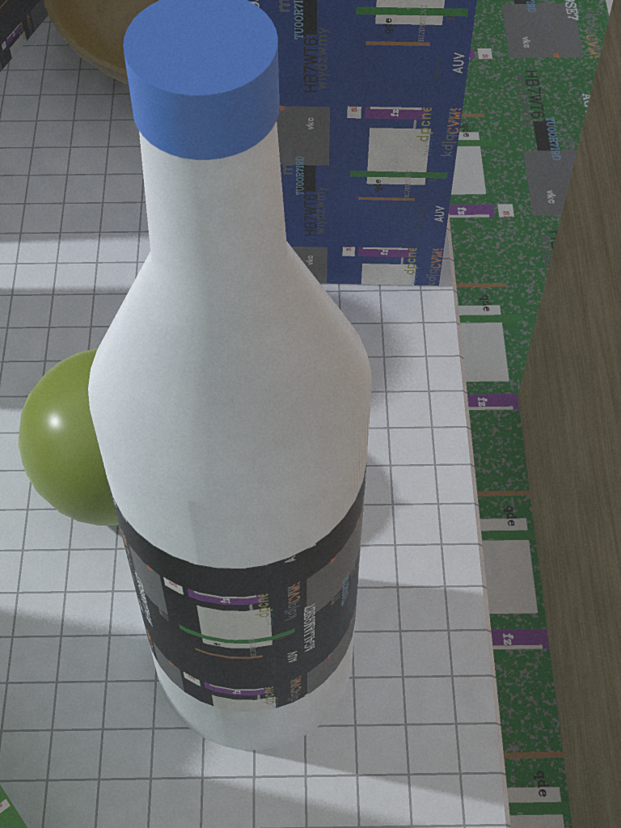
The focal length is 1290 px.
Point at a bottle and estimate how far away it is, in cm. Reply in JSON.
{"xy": [230, 398], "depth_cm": 30.9}
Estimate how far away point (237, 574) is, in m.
0.360
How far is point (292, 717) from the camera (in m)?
0.462
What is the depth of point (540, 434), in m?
1.427
